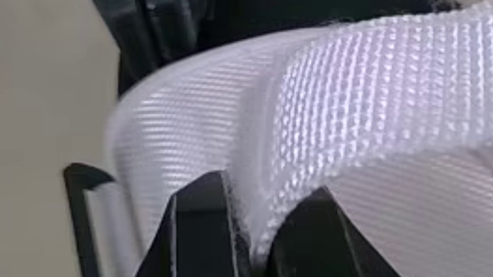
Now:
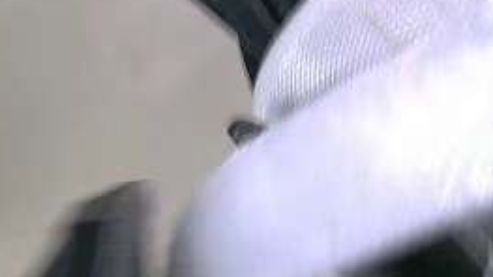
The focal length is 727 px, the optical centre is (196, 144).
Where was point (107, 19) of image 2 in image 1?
out of view
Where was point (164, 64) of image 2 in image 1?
[58, 34]
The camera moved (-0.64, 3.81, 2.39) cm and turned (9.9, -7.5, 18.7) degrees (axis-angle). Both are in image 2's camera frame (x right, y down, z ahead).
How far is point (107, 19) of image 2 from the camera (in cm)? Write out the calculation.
In image 1: out of view, so can't triangulate
Depth ≈ 22.1 cm
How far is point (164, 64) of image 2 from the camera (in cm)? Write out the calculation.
In image 1: (58, 34)
Lens distortion: small
Corrected for the turn = (58, 34) rotated by (-9.9, 7.5, -18.7) degrees = (147, 193)
Shift in y = 193 − 64 = 129 px
Pixels from centre = 193 − 144 = 49 px
Depth = (focal length × move down − pixels from centre × move ahead) / shift = (727 × 3.81 − 49 × 2.39) / 129 = (2769.87 − 117.11) / 129 = 2652.76 / 129 = 20.6 cm
